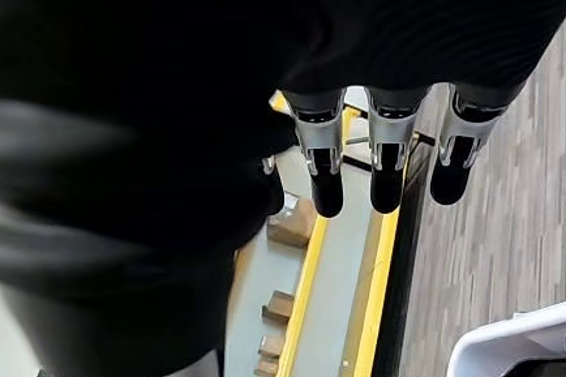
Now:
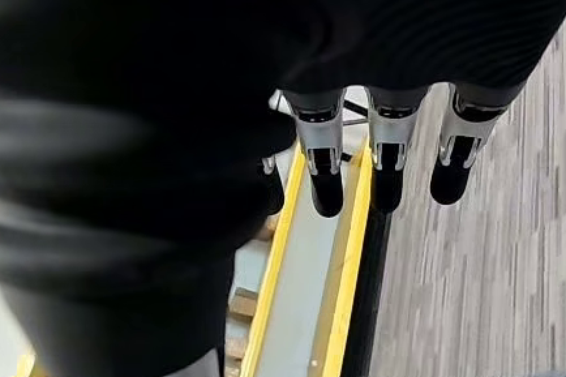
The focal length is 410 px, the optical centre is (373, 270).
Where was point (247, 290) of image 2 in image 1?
[283, 292]
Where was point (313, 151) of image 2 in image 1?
on the gripper
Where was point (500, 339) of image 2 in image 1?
hidden
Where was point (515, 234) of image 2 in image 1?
[539, 231]
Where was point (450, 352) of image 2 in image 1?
hidden
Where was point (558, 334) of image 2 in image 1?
out of view
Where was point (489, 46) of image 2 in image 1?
on the gripper
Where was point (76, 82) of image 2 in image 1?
on the gripper
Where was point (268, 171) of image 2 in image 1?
on the gripper
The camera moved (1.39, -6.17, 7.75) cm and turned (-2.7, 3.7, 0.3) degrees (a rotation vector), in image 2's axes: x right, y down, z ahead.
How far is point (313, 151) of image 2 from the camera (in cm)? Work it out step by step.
In image 1: it moves with the camera, so can't triangulate
Depth by eye: about 15.5 cm
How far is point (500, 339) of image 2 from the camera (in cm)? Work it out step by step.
In image 1: hidden, so can't triangulate
Depth by eye: about 89.4 cm
